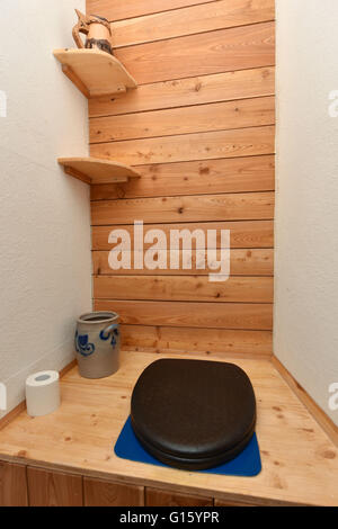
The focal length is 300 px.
* **farther from camera (the roll of toilet paper vs the blue rubber mat):** The roll of toilet paper.
* **larger camera distance pixel column 208, row 80 or the toilet seat lid:** Pixel column 208, row 80.
* **lens-to-ceramic crock distance:** 1071 mm.
* **3D dist the blue rubber mat @ column 228, row 468 to the roll of toilet paper @ column 42, row 393:** 562 mm.
* **depth reading for pixel column 0, row 87:** 834 mm.
